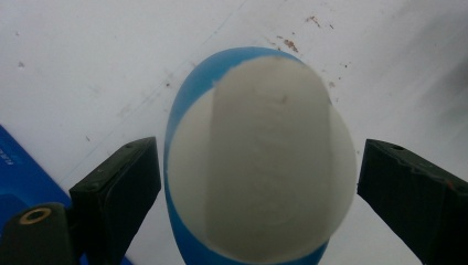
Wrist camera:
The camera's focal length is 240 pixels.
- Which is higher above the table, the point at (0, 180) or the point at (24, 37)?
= point at (0, 180)
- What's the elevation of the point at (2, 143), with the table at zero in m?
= 0.017
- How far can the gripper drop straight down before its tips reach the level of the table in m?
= 0.116
